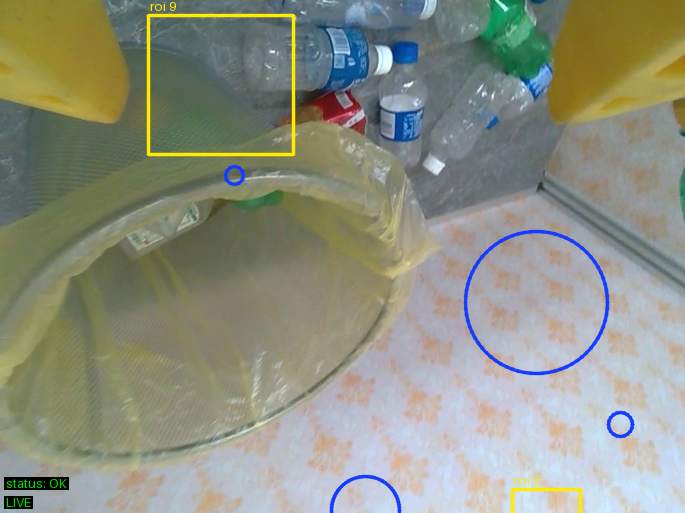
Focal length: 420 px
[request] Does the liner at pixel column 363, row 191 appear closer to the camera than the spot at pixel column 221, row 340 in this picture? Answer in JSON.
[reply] {"answer": true}
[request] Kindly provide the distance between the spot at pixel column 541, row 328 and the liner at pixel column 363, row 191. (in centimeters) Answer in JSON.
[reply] {"answer_cm": 56.0}
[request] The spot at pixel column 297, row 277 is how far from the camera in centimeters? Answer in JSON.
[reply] {"answer_cm": 41.1}
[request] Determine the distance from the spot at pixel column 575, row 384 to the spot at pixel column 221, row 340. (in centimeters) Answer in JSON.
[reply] {"answer_cm": 51.6}
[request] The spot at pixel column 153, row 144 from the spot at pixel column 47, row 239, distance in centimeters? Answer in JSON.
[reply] {"answer_cm": 8.0}
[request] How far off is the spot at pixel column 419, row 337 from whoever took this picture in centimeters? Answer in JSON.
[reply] {"answer_cm": 64.8}
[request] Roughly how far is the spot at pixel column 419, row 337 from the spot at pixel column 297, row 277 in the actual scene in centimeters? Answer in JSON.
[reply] {"answer_cm": 30.6}
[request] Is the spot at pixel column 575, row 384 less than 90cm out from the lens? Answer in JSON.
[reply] {"answer": true}
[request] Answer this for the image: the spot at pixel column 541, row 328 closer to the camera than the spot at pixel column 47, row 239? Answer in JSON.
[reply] {"answer": false}
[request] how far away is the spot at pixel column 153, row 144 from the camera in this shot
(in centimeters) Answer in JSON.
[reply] {"answer_cm": 23.5}
